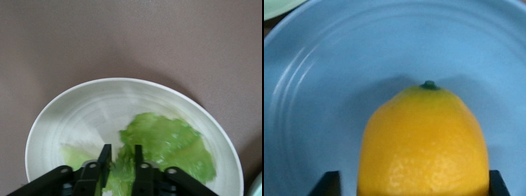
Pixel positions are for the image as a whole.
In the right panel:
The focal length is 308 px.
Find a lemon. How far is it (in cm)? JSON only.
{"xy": [423, 171], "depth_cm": 12.1}
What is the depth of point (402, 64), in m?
0.166
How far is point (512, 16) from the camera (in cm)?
15.4
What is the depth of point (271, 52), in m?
0.152
